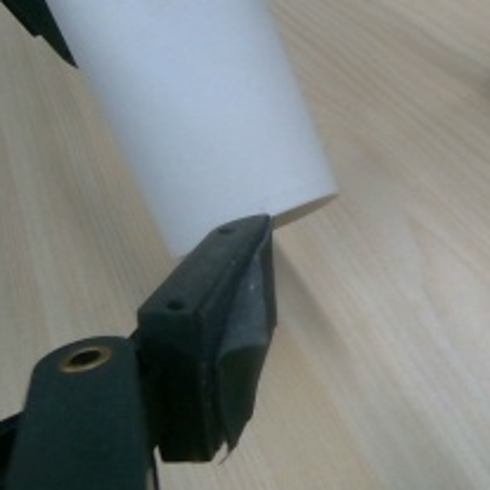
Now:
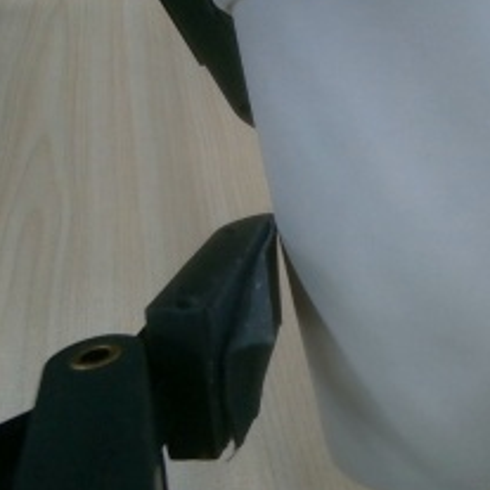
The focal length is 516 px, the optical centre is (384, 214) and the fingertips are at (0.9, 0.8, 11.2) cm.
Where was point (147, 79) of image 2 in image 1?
[12, 94]
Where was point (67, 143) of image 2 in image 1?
out of view
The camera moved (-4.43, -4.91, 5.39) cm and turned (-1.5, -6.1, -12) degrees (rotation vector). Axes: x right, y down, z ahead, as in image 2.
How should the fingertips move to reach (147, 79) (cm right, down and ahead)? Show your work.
Match in image 1: (12, 94)
Lens distortion: small
With the camera's turn undone = (12, 94) rotated by (1.5, 6.1, 12) degrees = (119, 23)
Parallax in y = 23 − 79 = -56 px
Pixels from centre = 23 − 214 = -191 px
Depth = (focal length × move down − pixels from centre × move ahead) ÷ parallax = (516 × (-4.91) − (-191) × 5.39) ÷ (-56) = (-2533.56 − (-1029.49)) ÷ (-56) = -1504.07 ÷ (-56) = 26.9 cm
Right of the camera = (x − centre x) × depth ÷ focal length = (147 − 384) × 26.9 ÷ 516 = -12.4 cm
Down from the camera = (y − centre y) × depth ÷ focal length = (79 − 214) × 26.9 ÷ 516 = -7.0 cm
From the fingertips = (right, down, depth) − fingertips = (-12.4, -7.0, 26.9) − (0.9, 0.8, 11.2) = (-13.3, -7.8, 15.7) cm
Is that point where the fingertips would close? no
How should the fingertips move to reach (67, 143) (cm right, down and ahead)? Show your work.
Match in image 1: out of view, so can't triangulate
Depth ≈ 23.9 cm
Right of the camera ≈ -14.8 cm
Down from the camera ≈ -3.4 cm
From the fingertips = (right, down, depth) − fingertips = (-14.8, -3.4, 23.9) − (0.9, 0.8, 11.2) = (-15.7, -4.2, 12.7) cm
Is that point where the fingertips would close? no
